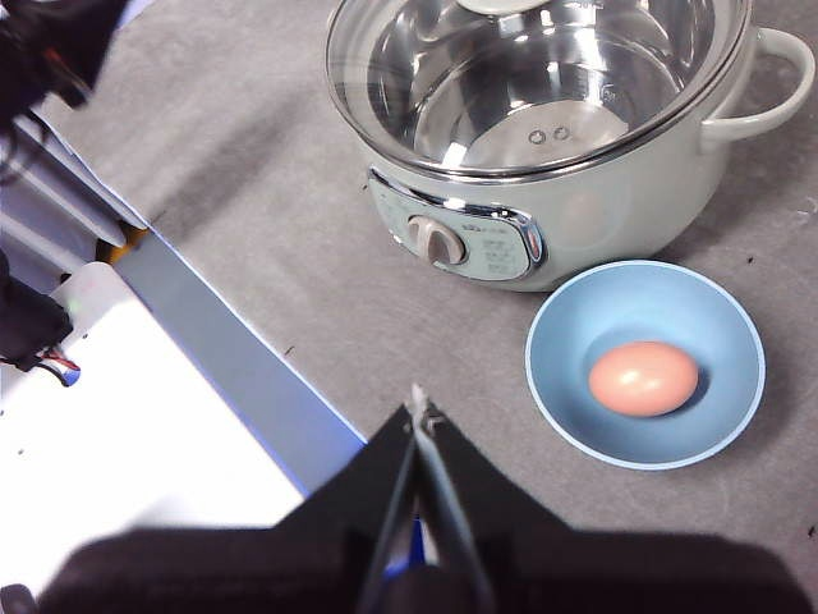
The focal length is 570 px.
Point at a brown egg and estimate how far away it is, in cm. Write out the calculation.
Location: (642, 376)
Edge pixels: (644, 342), (644, 416)
Span in the image = 416 - 342 = 74 px
True span ≈ 4.2 cm
Distance from the camera = focal length · true span / span in the image = 570 · 4.2 / 74 = 32.4 cm
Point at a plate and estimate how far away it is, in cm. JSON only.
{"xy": [646, 292], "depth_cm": 35.1}
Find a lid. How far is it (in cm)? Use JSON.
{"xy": [537, 77], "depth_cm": 44.0}
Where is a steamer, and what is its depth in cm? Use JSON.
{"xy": [614, 192], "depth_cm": 30.2}
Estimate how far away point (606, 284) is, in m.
0.350
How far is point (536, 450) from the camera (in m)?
0.361
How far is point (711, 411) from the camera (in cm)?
31.9
